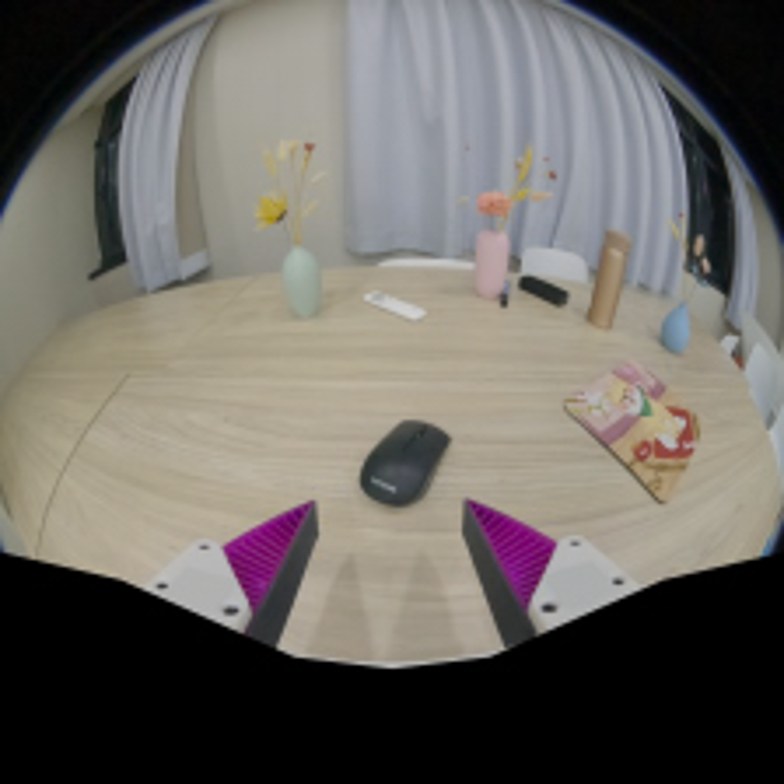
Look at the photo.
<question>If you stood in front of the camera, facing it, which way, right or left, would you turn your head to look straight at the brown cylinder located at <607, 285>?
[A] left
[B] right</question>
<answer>A</answer>
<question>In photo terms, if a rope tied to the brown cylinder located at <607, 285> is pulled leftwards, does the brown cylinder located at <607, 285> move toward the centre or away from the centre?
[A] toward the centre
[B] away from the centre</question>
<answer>A</answer>
